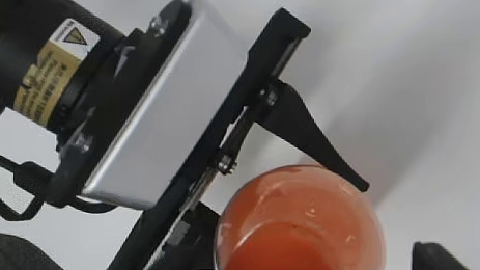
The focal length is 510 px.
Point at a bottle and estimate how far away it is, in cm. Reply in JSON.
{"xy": [300, 239], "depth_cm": 12.1}
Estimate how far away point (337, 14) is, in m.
0.346
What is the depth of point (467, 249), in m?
0.348
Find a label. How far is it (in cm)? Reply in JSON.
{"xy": [69, 46], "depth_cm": 20.9}
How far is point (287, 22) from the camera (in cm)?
24.4
